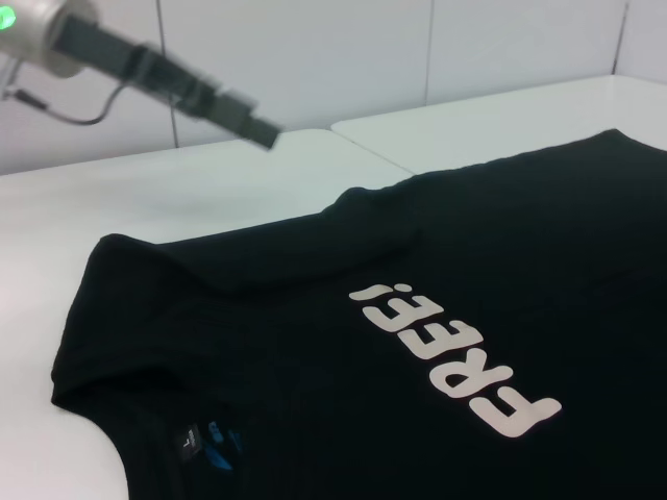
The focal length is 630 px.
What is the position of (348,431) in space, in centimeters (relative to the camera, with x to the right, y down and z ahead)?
(0.5, 9.9, 34.7)

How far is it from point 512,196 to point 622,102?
455mm

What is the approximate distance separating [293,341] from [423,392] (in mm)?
97

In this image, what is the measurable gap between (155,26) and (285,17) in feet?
0.546

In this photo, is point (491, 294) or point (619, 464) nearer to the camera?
point (619, 464)

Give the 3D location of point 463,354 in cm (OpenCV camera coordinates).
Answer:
(8.0, 6.7, 40.9)

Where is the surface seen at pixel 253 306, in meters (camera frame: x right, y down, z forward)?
(-0.062, 0.040, 0.461)

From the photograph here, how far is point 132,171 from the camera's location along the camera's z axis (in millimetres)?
733

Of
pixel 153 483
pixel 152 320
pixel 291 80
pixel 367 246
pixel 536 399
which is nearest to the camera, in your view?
pixel 153 483

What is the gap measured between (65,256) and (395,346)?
305 mm

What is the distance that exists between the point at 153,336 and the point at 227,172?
0.339 metres

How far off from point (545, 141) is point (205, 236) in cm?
48.2

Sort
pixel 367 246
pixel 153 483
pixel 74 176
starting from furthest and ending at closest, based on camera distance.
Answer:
pixel 74 176, pixel 367 246, pixel 153 483

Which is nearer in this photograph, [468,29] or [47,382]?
[47,382]

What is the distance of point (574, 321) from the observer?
17.50 inches

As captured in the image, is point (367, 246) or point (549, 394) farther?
point (367, 246)

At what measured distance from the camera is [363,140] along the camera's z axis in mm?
829

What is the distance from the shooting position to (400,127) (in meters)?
0.881

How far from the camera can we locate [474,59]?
996 millimetres

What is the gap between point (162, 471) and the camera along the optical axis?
0.324 meters

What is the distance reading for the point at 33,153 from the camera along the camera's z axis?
74.2 centimetres

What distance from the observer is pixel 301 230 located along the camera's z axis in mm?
569

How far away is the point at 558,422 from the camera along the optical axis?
353 mm
